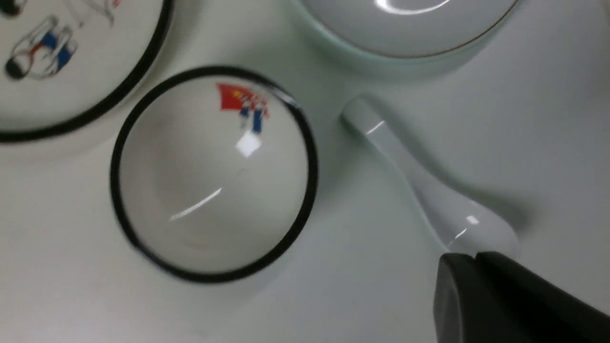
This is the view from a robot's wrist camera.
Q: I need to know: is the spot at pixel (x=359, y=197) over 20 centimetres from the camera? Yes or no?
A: yes
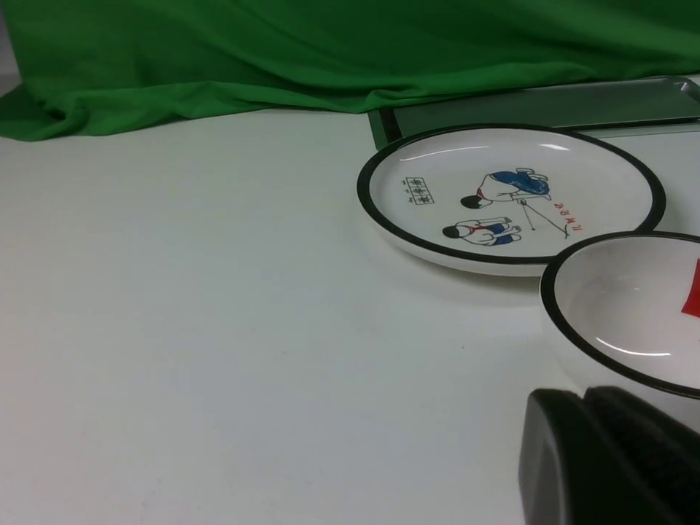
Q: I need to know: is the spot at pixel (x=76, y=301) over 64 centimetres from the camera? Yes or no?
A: no
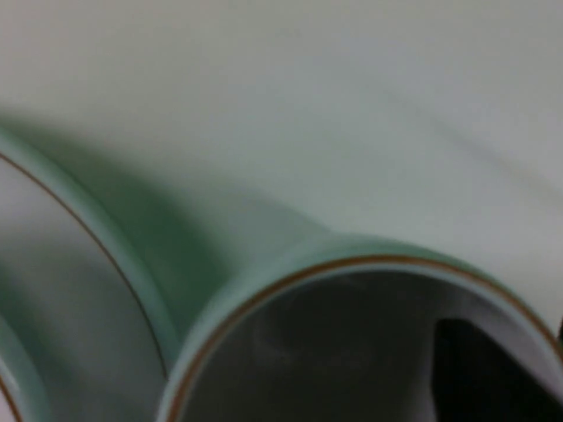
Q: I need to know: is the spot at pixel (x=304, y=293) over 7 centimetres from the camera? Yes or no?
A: yes
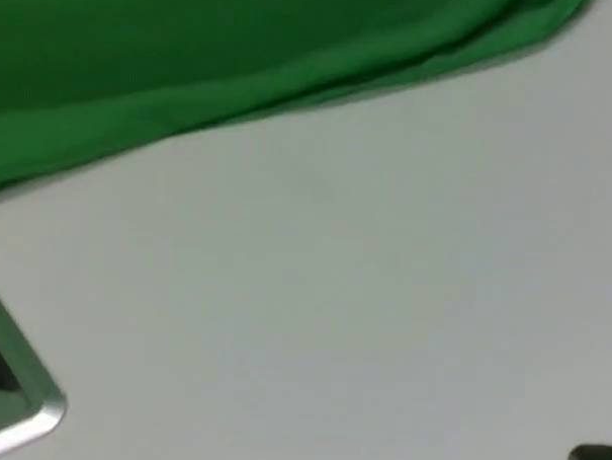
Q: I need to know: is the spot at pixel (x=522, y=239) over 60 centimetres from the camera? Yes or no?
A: no
